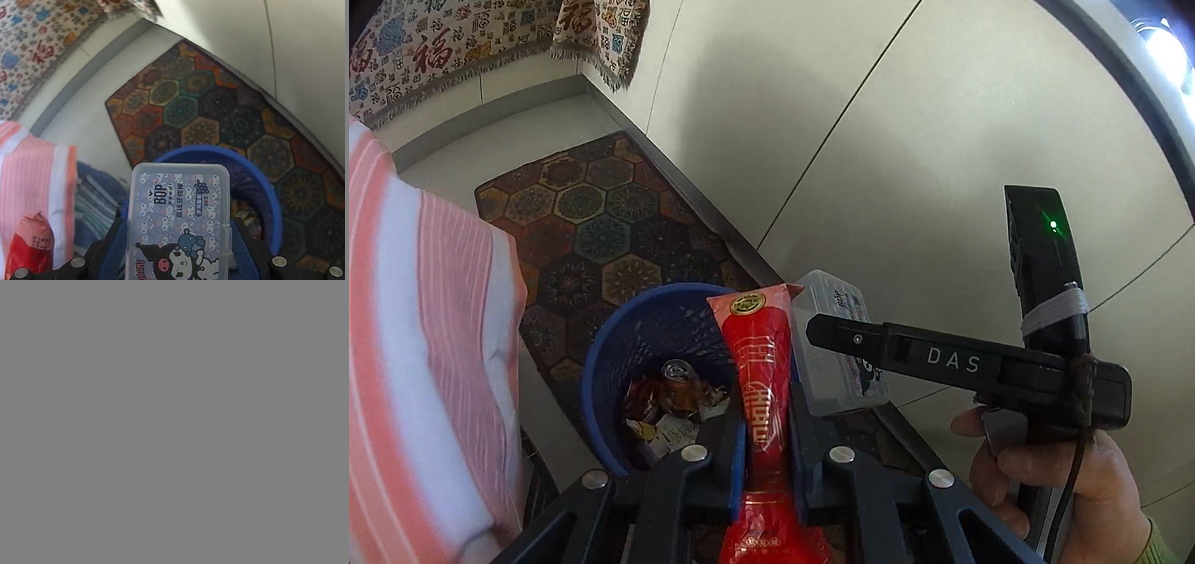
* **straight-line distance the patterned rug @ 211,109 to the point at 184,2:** 13 in
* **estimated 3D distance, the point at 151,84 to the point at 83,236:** 25 in
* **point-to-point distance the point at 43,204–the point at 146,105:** 23 in
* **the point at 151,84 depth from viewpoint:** 32 in
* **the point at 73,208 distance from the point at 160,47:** 33 in
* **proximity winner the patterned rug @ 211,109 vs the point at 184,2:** The point at 184,2
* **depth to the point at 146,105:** 30 in
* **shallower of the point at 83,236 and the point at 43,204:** The point at 43,204
